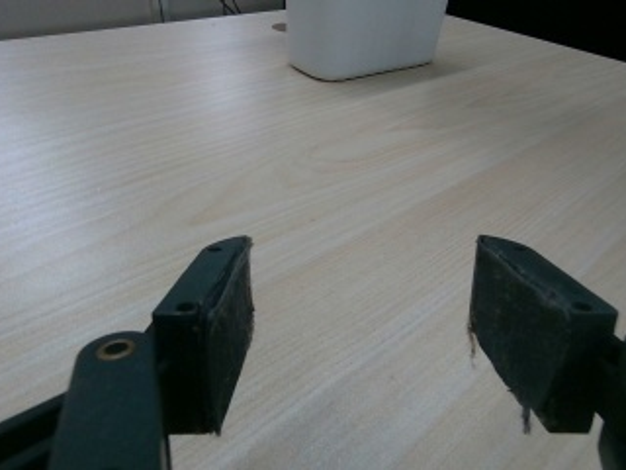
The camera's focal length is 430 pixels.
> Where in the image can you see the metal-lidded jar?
I can't tell, because I don't see any metal-lidded jar.
